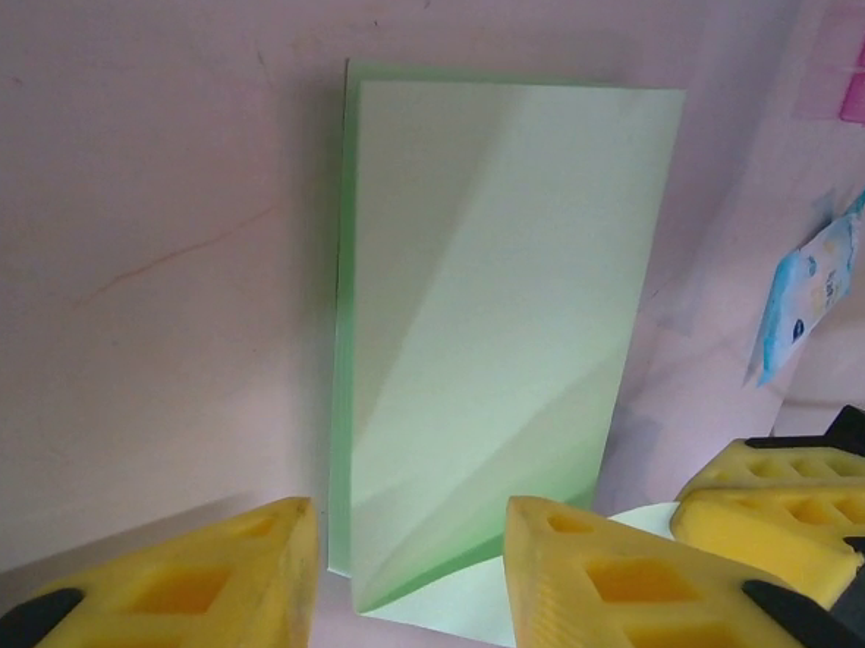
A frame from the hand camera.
How far should the fingers shift up or down, in the wrist frame, to be in line with the paper seen at (x=499, y=208)?
Options: 4.4cm down | 4.4cm up
4.4cm up
What is the forward (approach-axis) distance from the jaw tips to the paper seen at (x=499, y=208)?
Options: 5.1cm | 3.1cm | 1.2cm | 1.9cm
3.1cm
what's the side-to-side gap from the fingers to the paper seen at (x=499, y=208)
1.6cm to the right.
